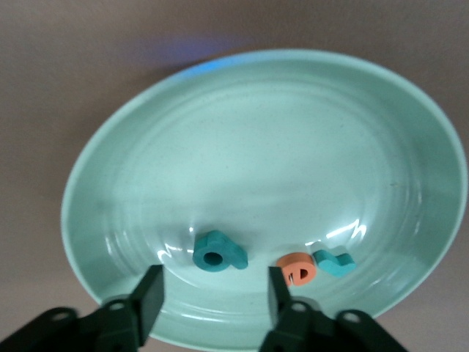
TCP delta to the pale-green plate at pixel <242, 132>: right 1.3 cm, up 8.4 cm, back 2.1 cm
